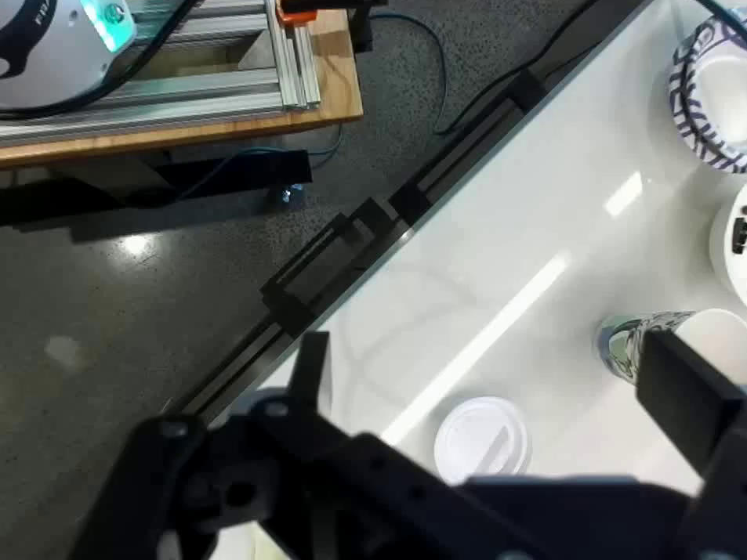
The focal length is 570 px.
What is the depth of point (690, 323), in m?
0.436
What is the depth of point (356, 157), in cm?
136.1
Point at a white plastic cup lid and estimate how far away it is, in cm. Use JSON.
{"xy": [482, 439], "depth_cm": 51.9}
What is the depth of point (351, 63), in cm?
60.3
